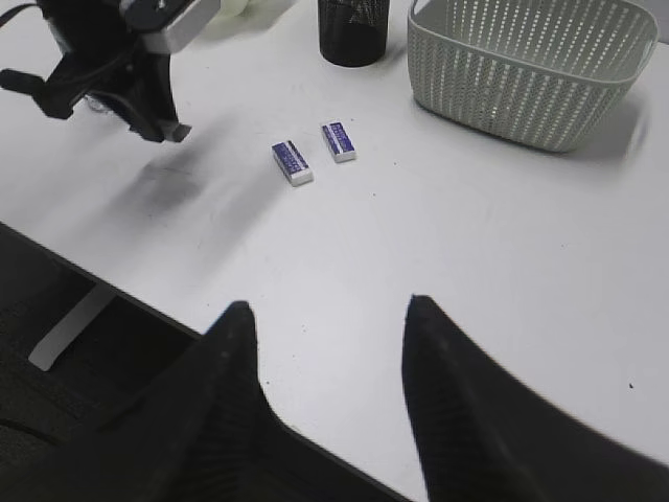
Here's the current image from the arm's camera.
Question: How would you describe where the basket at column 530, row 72 is, relative to the fingers, on all three gripper axes? Roughly is fine.
Answer: 169 millimeters right, 17 millimeters up, 333 millimeters forward

Question: left or right for the eraser at column 291, row 161
Answer: left

Question: Report the depth value at the eraser at column 291, row 161. Roughly is fine.
Answer: 463 millimeters

